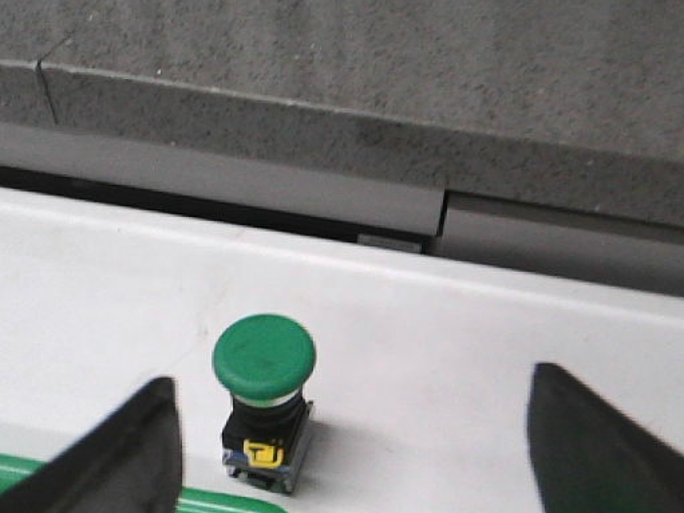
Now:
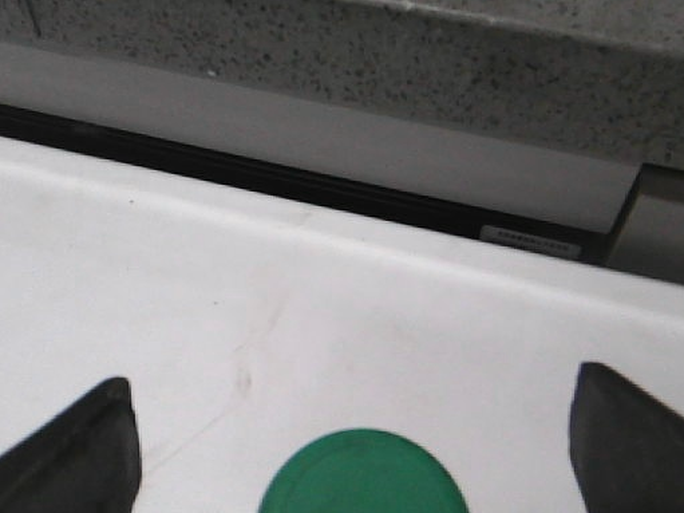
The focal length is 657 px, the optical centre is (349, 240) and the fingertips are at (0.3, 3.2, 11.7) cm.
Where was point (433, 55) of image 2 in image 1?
[307, 130]
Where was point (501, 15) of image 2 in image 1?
[343, 107]
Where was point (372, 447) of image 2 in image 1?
[268, 320]
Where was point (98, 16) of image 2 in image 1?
[98, 111]
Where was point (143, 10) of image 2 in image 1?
[128, 107]
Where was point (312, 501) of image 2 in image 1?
[239, 341]
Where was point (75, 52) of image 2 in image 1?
[81, 133]
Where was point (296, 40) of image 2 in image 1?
[226, 123]
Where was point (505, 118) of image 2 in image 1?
[354, 164]
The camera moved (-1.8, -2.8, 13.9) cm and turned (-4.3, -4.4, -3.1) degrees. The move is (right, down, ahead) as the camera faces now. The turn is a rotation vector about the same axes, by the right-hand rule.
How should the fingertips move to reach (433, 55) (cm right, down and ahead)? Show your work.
Match in image 1: (307, 130)
Lens distortion: small
Corrected for the turn = (307, 130) rotated by (4.3, 4.4, 3.1) degrees = (365, 78)
Parallax in x = 365 - 433 = -68 px
Pixels from centre = 365 - 349 = 16 px
Depth = (focal length × move right - pixels from centre × move ahead) / parallax = (657 × (-1.8) - 16 × 13.9) / (-68) = (-1182.6 - 222.4) / (-68) = -1405 / (-68) = 20.7 cm
Right of the camera = (x - centre x) × depth / focal length = (433 - 349) × 20.7 / 657 = 2.6 cm
Down from the camera = (y - centre y) × depth / focal length = (55 - 240) × 20.7 / 657 = -5.8 cm
From the fingertips = (right, down, depth) - fingertips = (2.6, -5.8, 20.7) - (0.3, 3.2, 11.7) = (2.3, -9.0, 9.0) cm
Between the fingers? no
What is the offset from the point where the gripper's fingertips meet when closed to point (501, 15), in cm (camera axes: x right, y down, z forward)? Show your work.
Match in image 1: (343, 107)
Lens distortion: small
Corrected for the turn = (343, 107) rotated by (4.3, 4.4, 3.1) degrees = (403, 56)
Parallax in x = 403 - 501 = -98 px
Pixels from centre = 403 - 349 = 54 px
Depth = (focal length × move right - pixels from centre × move ahead) / parallax = (657 × (-1.8) - 54 × 13.9) / (-98) = (-1182.6 - 750.6) / (-98) = -1933.2 / (-98) = 19.7 cm
Right of the camera = (x - centre x) × depth / focal length = (501 - 349) × 19.7 / 657 = 4.6 cm
Down from the camera = (y - centre y) × depth / focal length = (15 - 240) × 19.7 / 657 = -6.7 cm
From the fingertips = (right, down, depth) - fingertips = (4.6, -6.7, 19.7) - (0.3, 3.2, 11.7) = (4.3, -9.9, 8.0) cm
Between the fingers? no
